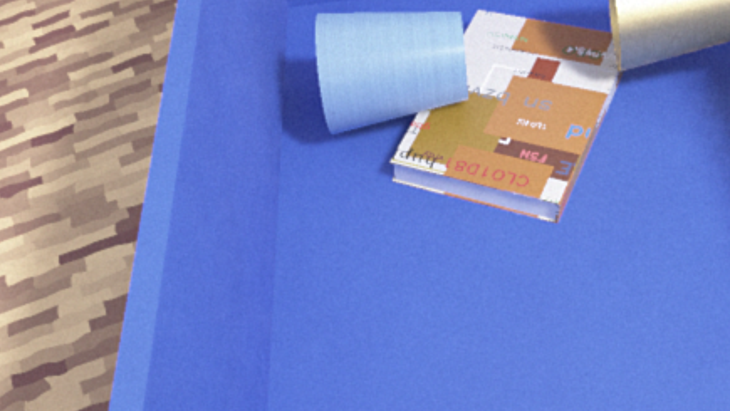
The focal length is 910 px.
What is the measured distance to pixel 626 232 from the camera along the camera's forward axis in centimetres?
61.3

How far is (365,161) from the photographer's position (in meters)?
0.678

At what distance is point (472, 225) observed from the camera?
0.628 metres

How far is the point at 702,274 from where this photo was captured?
1.921ft

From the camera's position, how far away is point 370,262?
615 millimetres

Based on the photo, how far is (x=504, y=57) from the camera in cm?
70.7

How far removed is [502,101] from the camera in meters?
0.676

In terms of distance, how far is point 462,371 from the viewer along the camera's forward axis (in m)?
0.553

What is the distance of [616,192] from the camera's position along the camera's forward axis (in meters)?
0.636
